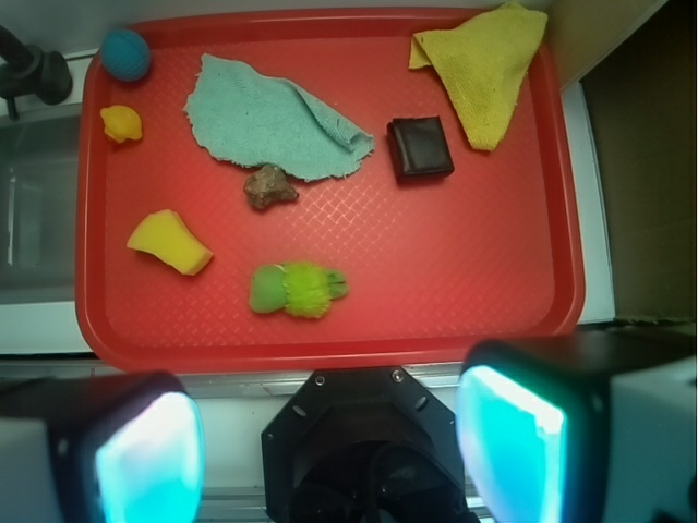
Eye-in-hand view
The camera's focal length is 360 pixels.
> Say the depth of the black block at (422, 147). Tell me briefly.
Somewhere near 0.284 m.
> i need the depth for the point at (169, 241)
Tell me briefly.
Roughly 0.272 m.
> Let me know the depth of the teal cloth at (267, 121). Tell me briefly.
0.299 m from the camera.
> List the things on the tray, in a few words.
Blue ball, small yellow lemon-like object, teal cloth, yellow cloth, black block, brown lump, yellow wedge, green toy
> Q: distance between the green plush toy at (297, 288) and the yellow duck at (121, 122)? Tell me briefly.
About 0.198 m, straight-line.
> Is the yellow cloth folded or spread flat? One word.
Folded
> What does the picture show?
A red tray holding two cloths and several small objects, seen from above with gripper parts along the bottom edge.
